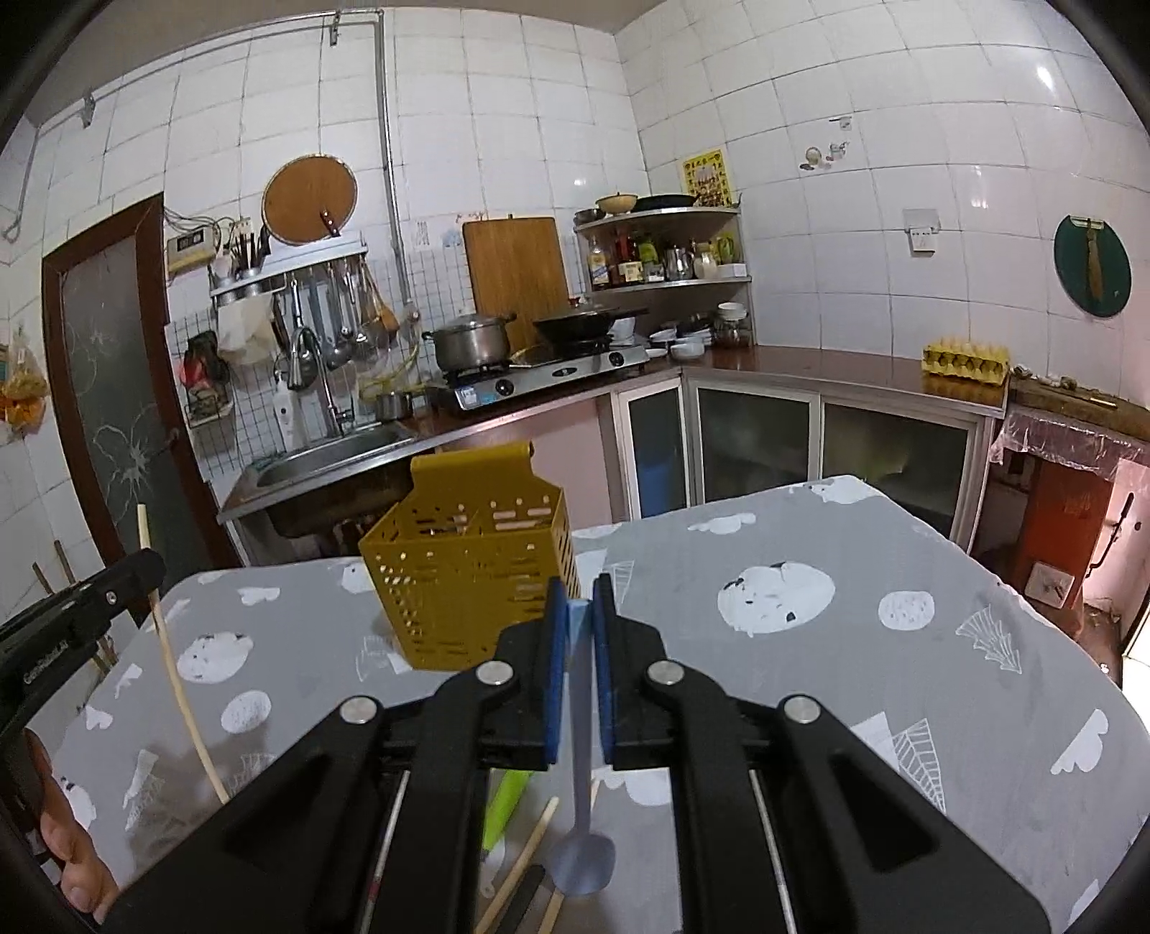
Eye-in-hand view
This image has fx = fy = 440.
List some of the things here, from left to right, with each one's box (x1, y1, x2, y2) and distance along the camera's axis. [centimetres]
metal sink: [254, 423, 415, 489]; 114.3 cm
round wooden cutting board: [262, 155, 357, 245]; 112.2 cm
yellow plastic basket: [359, 443, 578, 670]; 29.4 cm
stainless steel pot: [374, 391, 413, 422]; 141.9 cm
stainless steel pot: [423, 313, 515, 373]; 128.9 cm
gas stove: [429, 346, 648, 412]; 131.6 cm
rectangular wooden cutting board: [462, 217, 568, 352]; 167.6 cm
green utensil: [482, 770, 532, 855]; 21.1 cm
black wok: [534, 306, 646, 346]; 146.8 cm

